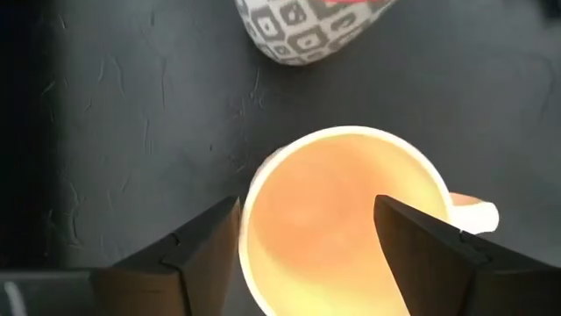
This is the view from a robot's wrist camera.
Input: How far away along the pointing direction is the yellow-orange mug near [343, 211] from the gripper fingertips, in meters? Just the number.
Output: 0.057
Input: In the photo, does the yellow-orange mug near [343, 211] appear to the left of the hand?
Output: no
